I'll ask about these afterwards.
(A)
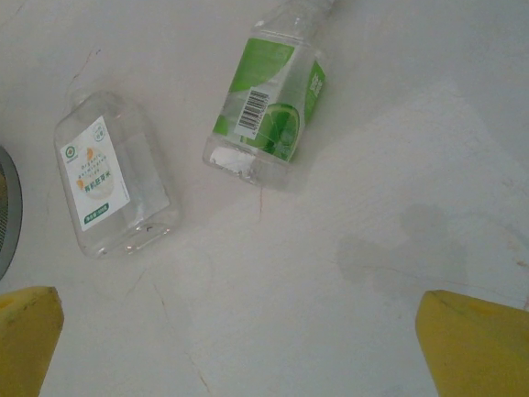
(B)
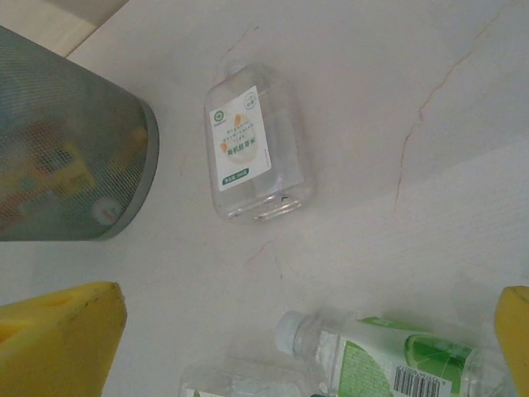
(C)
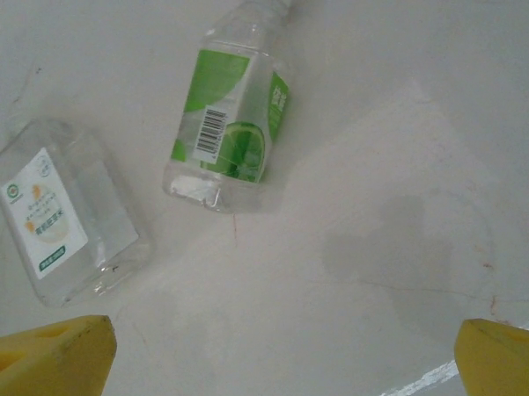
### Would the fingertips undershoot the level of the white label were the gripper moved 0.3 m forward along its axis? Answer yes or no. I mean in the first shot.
no

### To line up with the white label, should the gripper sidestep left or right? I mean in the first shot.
left

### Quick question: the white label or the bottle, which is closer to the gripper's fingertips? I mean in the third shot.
the bottle

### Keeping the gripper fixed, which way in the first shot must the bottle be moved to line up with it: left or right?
right

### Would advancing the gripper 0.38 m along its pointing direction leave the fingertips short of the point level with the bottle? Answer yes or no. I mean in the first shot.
no

